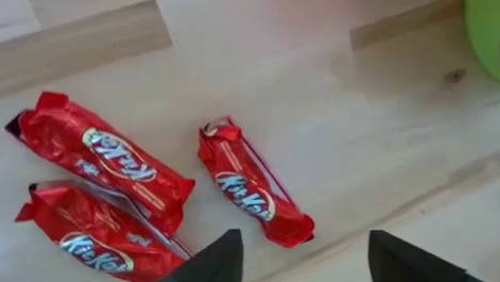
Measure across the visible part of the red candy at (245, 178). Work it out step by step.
Actual size ≈ 8.2 cm
Edge pixels: (205, 127), (297, 244)
Size in the image = √((297 - 205)² + (244 - 127)²) = 149 px
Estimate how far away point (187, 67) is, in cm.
17.6
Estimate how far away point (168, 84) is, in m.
0.17
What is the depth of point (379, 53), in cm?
20.4
